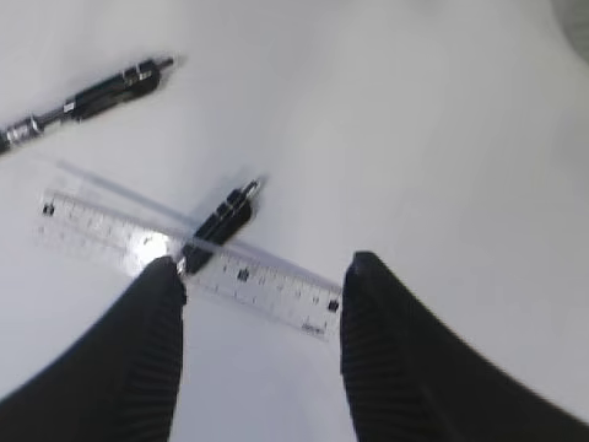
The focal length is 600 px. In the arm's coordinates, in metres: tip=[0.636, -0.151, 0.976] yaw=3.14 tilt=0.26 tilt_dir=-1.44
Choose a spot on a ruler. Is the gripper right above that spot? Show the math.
Ruler: pixel (92, 232)
Where the gripper would land: (262, 132)
Gap right in the image ≈ -0.083 m
Gap up in the image ≈ -0.046 m
Image right, in the arm's axes = (cos(yaw), sin(yaw)) = (cos(3.14), sin(3.14)) = (-1.000, 0.002)
Image up, in the arm's axes = (-sin(yaw), cos(yaw)) = (-0.002, -1.000)
Move = gap right · image right + gap up · image up = -0.083 · (-1.000, 0.002) + (-0.046) · (-0.002, -1.000) = (0.083, 0.046) m
Target = tip + move = (0.636, -0.151) + (0.083, 0.046) = (0.719, -0.105) m
Distance to move = √(0.083² + 0.046²) = 0.095 m
Lined up (within 0.02 m)? 0.095 ≥ 0.02, so no
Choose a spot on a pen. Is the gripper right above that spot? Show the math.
Pen: pixel (139, 81)
Where the gripper would land: (262, 132)
Gap right in the image ≈ -0.060 m
Gap up in the image ≈ 0.026 m
Image right, in the arm's axes = (cos(yaw), sin(yaw)) = (cos(3.14), sin(3.14)) = (-1.000, 0.002)
Image up, in the arm's axes = (-sin(yaw), cos(yaw)) = (-0.002, -1.000)
Move = gap right · image right + gap up · image up = -0.060 · (-1.000, 0.002) + 0.026 · (-0.002, -1.000) = (0.060, -0.026) m
Target = tip + move = (0.636, -0.151) + (0.060, -0.026) = (0.696, -0.177) m
Distance to move = √(0.060² + (-0.026)²) = 0.065 m
Lined up (within 0.02 m)? 0.065 ≥ 0.02, so no
